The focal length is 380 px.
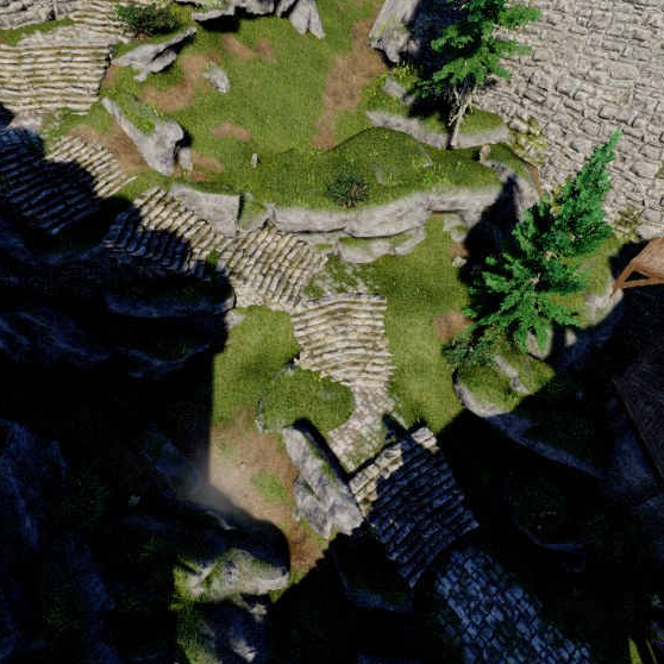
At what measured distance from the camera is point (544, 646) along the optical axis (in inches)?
514

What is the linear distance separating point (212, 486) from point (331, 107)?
19.7 meters

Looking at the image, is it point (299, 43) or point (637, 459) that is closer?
point (637, 459)

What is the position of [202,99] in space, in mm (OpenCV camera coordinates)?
(-6201, -11126, 17801)

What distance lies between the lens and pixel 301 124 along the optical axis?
19.7m

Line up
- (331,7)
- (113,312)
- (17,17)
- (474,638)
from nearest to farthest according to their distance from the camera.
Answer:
(474,638) < (113,312) < (17,17) < (331,7)

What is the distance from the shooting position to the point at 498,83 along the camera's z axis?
18736mm

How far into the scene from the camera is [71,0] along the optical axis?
18207 millimetres

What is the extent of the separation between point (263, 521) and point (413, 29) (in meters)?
25.1

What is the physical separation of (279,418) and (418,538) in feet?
22.1

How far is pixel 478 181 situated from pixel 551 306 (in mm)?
6203

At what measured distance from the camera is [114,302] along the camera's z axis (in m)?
15.0

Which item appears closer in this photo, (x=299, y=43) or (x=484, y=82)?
(x=484, y=82)

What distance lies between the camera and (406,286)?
1714 cm

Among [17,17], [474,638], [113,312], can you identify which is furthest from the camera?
[17,17]

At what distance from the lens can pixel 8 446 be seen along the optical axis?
11062 mm

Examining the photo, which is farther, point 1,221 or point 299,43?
point 299,43

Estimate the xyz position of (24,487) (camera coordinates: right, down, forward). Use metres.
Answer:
(-8.73, 4.40, 10.57)

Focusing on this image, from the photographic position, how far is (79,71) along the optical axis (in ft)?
52.9

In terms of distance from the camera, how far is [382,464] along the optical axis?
14343 millimetres

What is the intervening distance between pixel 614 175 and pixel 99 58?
2337 cm

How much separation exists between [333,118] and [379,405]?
15.4m

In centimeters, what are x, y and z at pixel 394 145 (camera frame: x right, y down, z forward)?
(310, -934, 1905)
